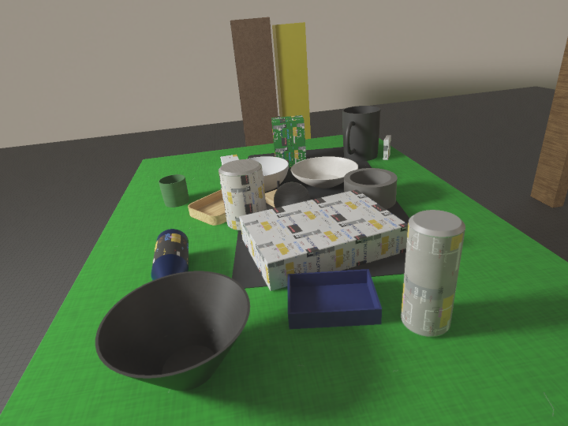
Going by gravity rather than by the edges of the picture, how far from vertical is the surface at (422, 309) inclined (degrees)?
0 degrees
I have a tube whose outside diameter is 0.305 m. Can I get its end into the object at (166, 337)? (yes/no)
no
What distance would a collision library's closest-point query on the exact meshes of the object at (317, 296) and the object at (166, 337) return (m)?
0.062 m
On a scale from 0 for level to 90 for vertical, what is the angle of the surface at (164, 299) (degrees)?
59 degrees
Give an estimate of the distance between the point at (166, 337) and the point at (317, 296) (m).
0.190 m
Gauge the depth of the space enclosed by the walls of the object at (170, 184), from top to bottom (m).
0.046 m
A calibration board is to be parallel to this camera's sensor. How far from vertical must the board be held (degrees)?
27 degrees
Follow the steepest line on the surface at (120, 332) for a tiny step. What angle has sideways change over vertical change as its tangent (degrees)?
31 degrees
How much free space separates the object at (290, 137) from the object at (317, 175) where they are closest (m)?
0.052 m
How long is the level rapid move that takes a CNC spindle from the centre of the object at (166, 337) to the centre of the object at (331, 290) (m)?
0.183 m
